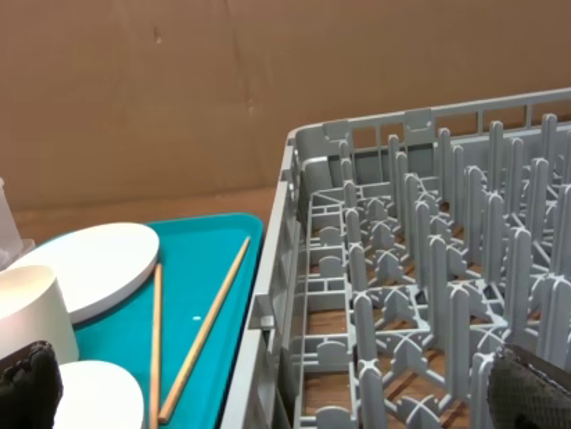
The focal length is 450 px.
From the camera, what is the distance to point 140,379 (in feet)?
1.143

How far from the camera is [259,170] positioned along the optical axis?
63.7 cm

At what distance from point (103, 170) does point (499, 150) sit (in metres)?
0.541

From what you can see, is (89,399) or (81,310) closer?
(89,399)

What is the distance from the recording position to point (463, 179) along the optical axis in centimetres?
45.7

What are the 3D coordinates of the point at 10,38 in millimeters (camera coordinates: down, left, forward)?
(-242, 378, 595)

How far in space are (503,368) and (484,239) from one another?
0.290 m

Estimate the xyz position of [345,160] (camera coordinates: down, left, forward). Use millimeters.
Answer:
(-61, -68, 509)

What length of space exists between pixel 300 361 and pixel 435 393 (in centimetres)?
8.9

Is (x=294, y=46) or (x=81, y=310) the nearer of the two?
(x=81, y=310)

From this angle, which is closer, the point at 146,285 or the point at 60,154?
the point at 146,285

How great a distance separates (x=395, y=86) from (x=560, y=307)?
14.82 inches

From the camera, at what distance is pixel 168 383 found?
33.9 centimetres

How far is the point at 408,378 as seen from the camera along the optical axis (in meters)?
0.304

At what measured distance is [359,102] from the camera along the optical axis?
0.573m

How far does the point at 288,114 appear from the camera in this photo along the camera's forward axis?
0.592 meters

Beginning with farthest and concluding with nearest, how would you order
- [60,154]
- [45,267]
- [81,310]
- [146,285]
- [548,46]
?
[60,154] > [548,46] > [146,285] > [81,310] > [45,267]

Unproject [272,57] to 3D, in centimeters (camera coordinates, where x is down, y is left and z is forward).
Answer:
(-19.7, 1.7, 56.0)

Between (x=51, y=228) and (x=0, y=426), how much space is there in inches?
25.65

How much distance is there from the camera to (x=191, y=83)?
1.933 feet

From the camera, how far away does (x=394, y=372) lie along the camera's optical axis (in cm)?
29.9

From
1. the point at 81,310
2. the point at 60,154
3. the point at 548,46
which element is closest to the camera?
the point at 81,310

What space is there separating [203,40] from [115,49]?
122mm
